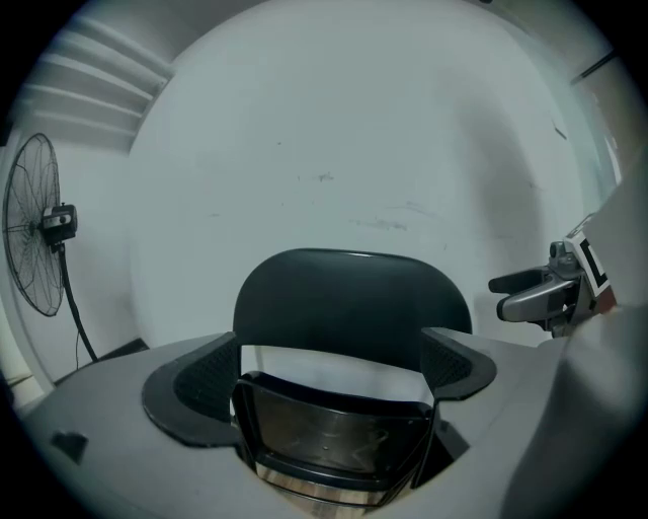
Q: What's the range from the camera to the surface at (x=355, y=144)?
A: 9 inches
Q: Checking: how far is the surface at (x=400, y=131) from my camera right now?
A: 9 inches
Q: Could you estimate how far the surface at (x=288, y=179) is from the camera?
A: 11 inches
